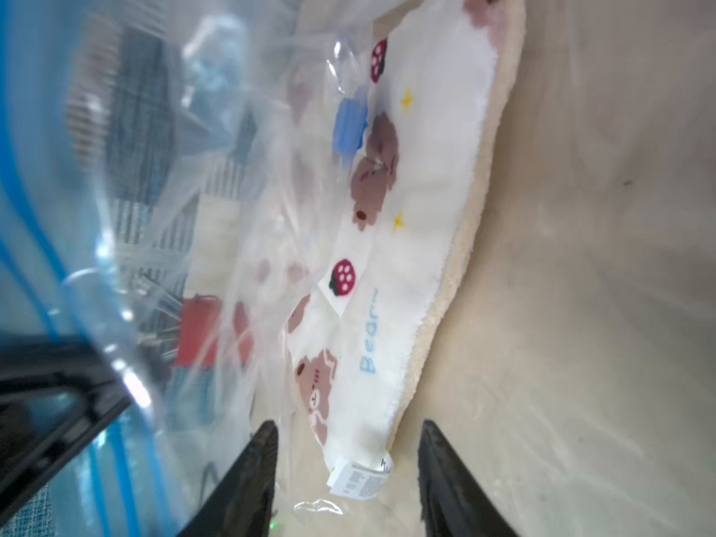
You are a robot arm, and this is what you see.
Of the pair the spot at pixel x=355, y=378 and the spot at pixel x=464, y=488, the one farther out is the spot at pixel x=355, y=378.
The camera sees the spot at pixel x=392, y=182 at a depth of 19.9 cm.
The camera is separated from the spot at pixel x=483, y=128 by 14.5 cm.
